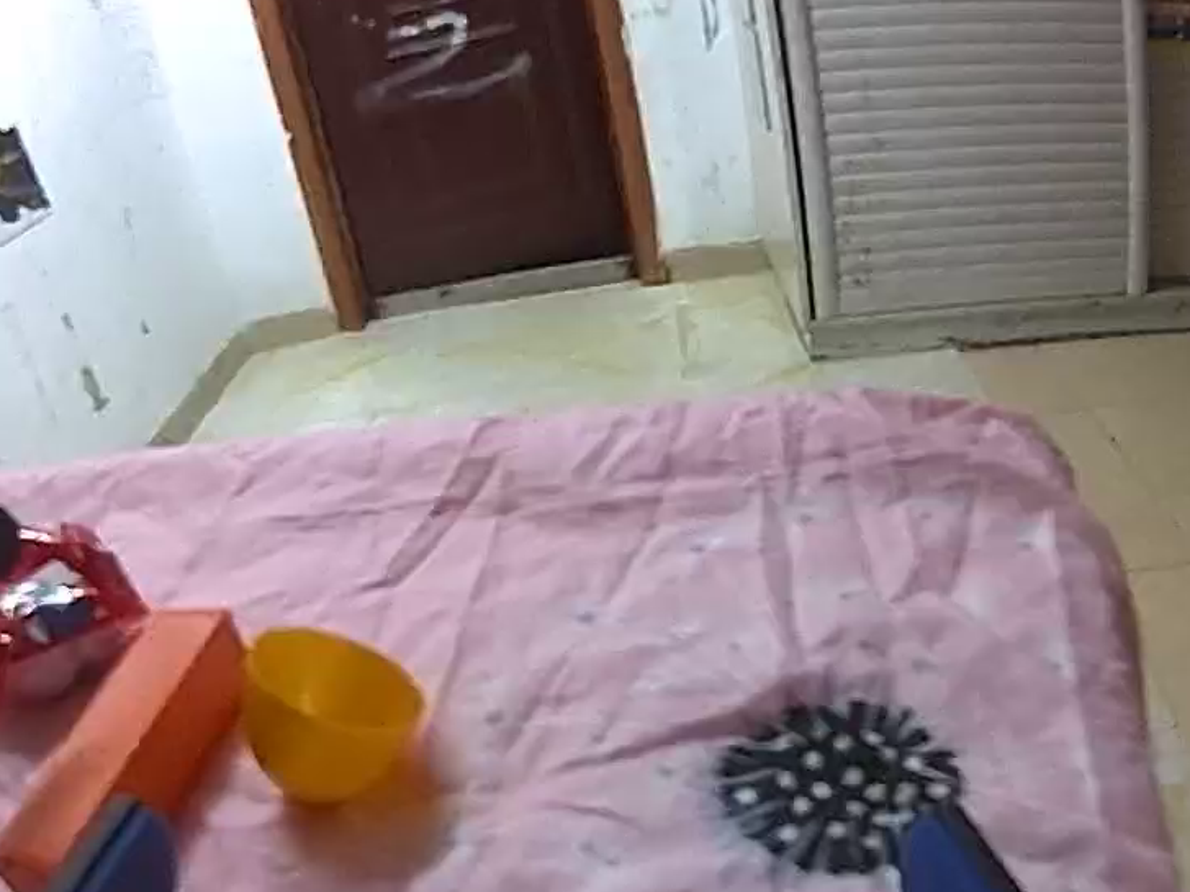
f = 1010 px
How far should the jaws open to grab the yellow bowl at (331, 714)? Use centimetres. 4 centimetres
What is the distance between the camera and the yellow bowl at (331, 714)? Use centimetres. 22 centimetres
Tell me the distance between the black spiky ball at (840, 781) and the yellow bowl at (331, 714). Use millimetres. 113 millimetres
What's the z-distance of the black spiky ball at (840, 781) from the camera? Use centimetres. 20 centimetres
